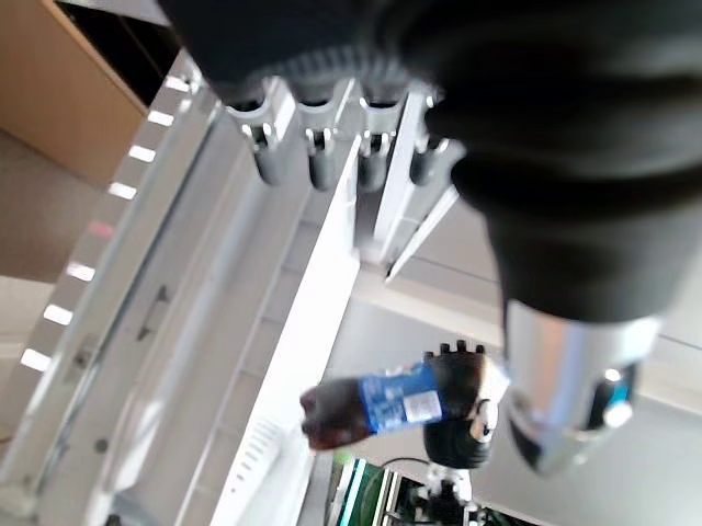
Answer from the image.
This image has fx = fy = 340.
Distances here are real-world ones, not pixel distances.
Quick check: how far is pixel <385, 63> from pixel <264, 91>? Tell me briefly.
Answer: The distance is about 4.7 cm.
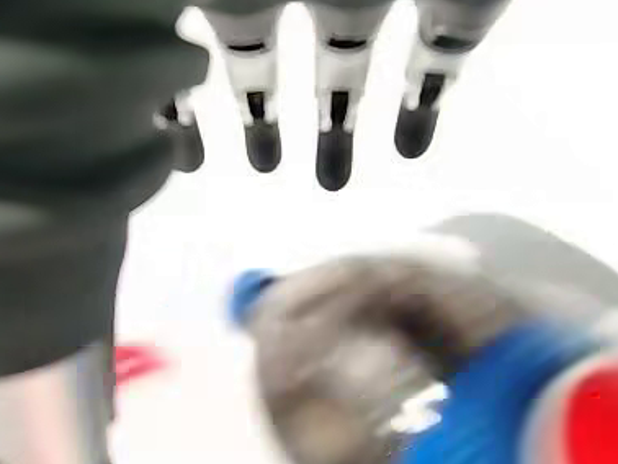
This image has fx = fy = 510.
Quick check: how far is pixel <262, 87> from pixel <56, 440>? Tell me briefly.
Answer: The distance is about 9.7 cm.
